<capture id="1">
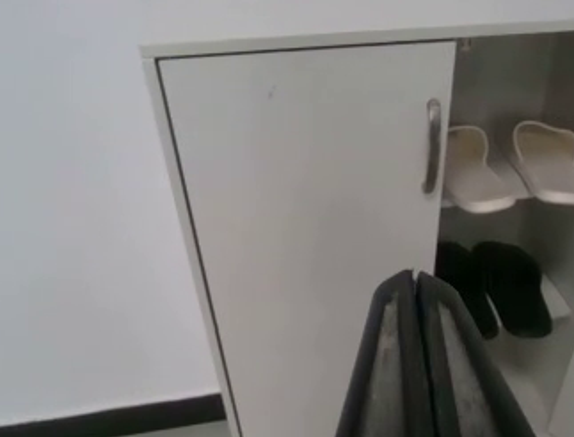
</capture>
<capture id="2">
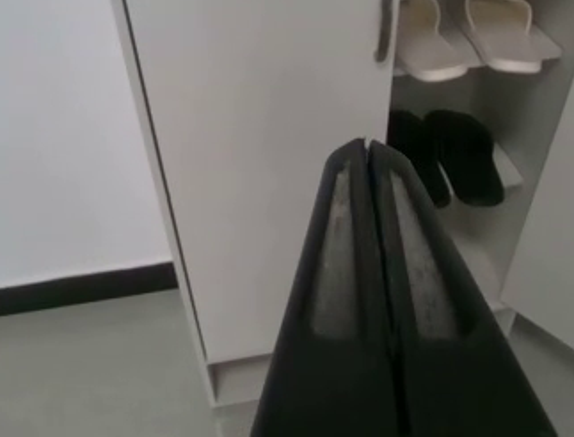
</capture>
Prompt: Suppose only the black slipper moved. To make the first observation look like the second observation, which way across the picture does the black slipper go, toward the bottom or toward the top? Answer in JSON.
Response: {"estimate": "toward the top"}

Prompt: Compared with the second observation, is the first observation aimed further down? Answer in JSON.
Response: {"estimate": "no"}

